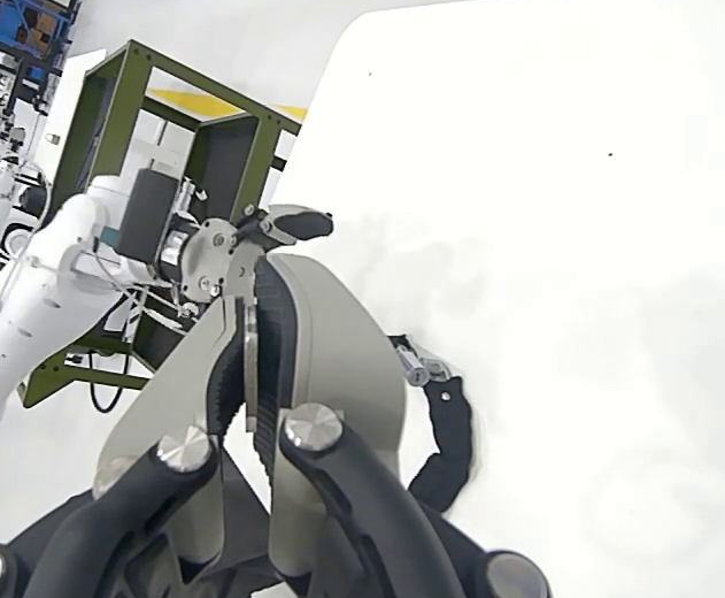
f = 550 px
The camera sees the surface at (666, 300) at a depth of 397 mm.
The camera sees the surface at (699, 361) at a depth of 375 mm.
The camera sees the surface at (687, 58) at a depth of 422 mm.
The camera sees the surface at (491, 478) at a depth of 451 mm.
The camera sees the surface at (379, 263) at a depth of 599 mm.
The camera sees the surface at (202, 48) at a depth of 2700 mm.
